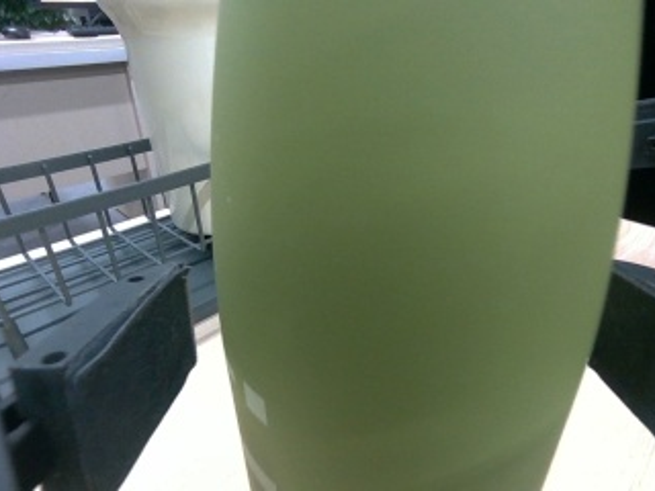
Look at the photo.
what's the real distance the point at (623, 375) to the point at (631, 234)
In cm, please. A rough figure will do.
~39 centimeters
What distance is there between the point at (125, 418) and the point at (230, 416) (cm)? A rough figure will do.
~17 centimeters
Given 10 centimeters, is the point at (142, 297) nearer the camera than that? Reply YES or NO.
YES
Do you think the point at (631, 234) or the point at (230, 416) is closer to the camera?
the point at (230, 416)
